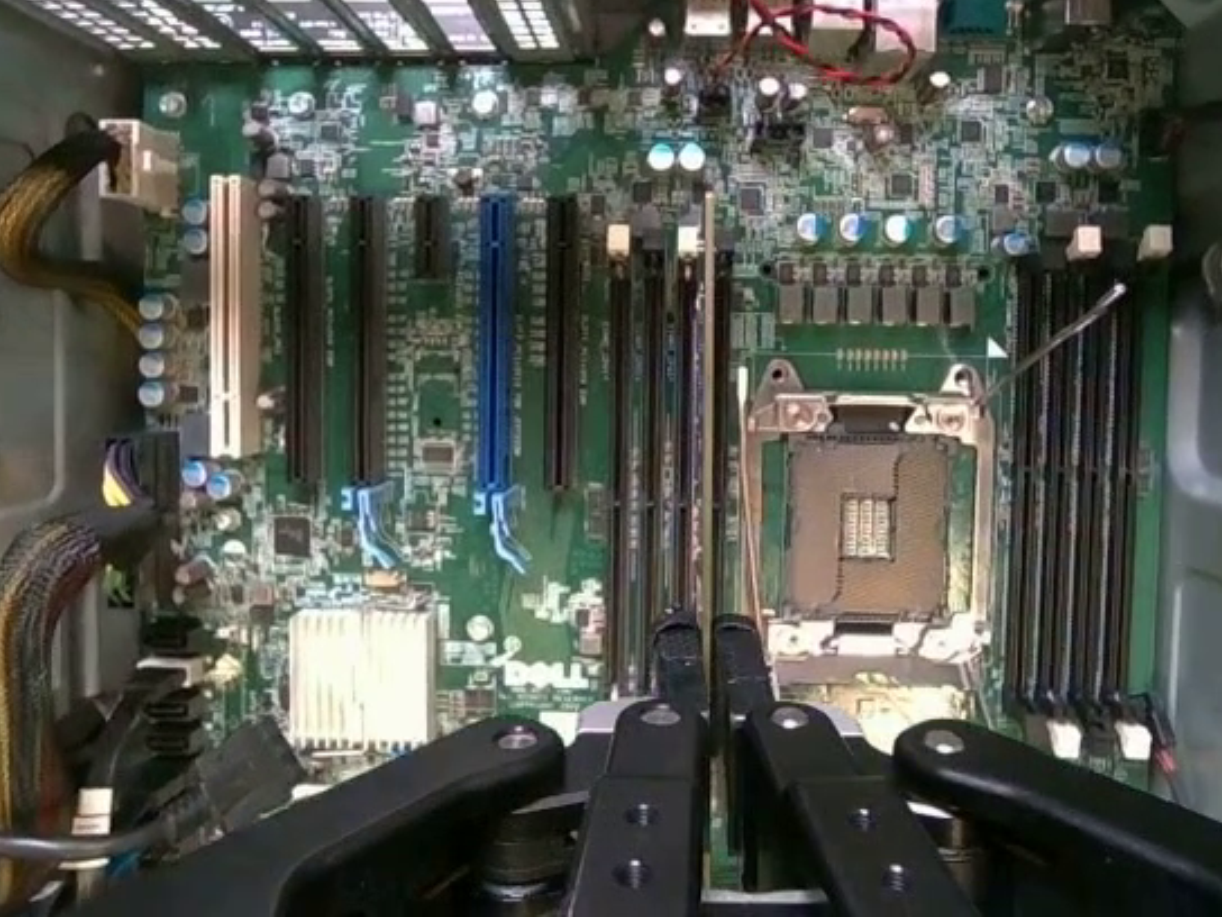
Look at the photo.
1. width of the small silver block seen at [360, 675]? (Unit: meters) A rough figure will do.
0.05m.
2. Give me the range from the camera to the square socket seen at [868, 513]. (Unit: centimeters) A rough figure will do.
27cm.
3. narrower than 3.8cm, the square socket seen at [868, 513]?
No.
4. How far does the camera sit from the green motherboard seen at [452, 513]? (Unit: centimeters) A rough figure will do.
28cm.
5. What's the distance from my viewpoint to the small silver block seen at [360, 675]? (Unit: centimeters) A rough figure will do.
28cm.
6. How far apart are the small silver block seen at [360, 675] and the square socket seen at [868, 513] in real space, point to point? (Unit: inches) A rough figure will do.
7in.
